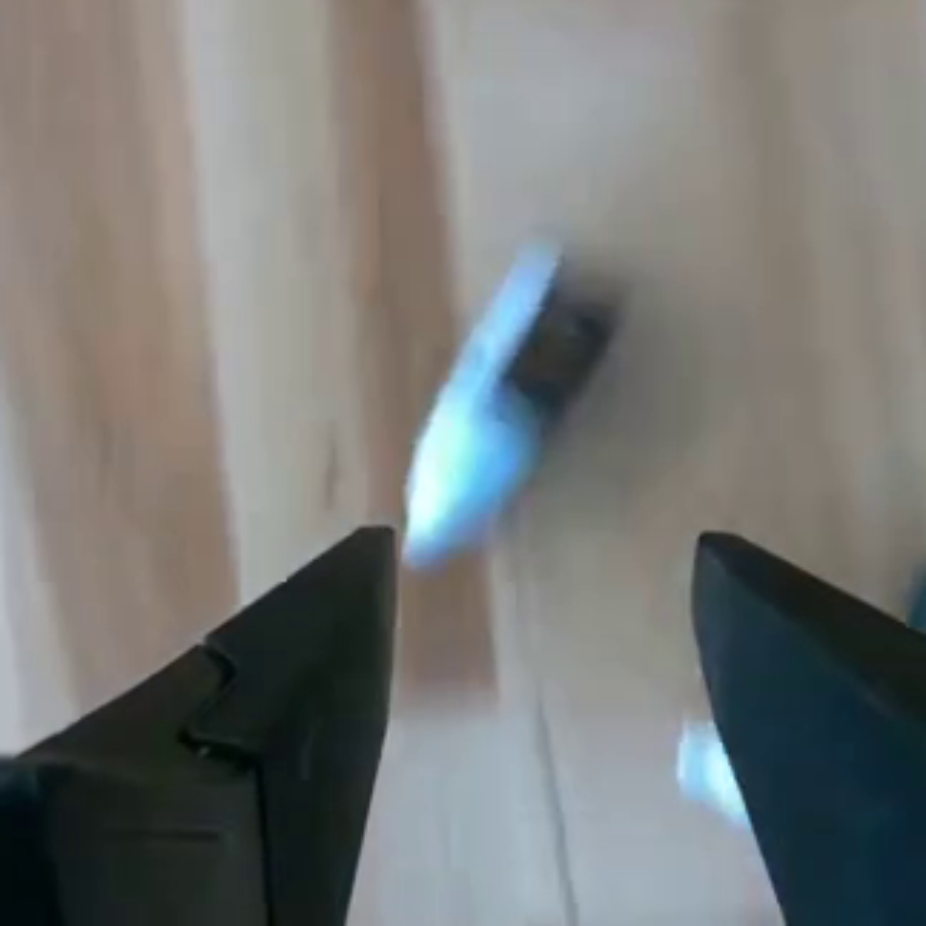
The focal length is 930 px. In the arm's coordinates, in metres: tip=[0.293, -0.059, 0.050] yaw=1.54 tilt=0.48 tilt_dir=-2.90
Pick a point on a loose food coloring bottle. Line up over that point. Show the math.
Loose food coloring bottle: pixel (506, 402)
Spot straight below the gripper: (576, 563)
Error right in the picture ~ -0.010 m
Error up in the picture ~ 0.025 m
Picture right, in the arm's axes = (cos(yaw), sin(yaw)) = (cos(1.54), sin(1.54)) = (0.031, 1.000)
Picture up, in the arm's axes = (-sin(yaw), cos(yaw)) = (-1.000, 0.031)
Move = error right * picture right + error up * picture up = -0.010 * (0.031, 1.000) + 0.025 * (-1.000, 0.031) = (-0.025, -0.009) m
Target = tip + move = (0.293, -0.059) + (-0.025, -0.009) = (0.268, -0.068) m
Length of the move = sqrt((-0.025)**2 + (-0.009)**2) = 0.027 m
Lined up before moving (within 0.02 m)? 0.027 >= 0.02, so no
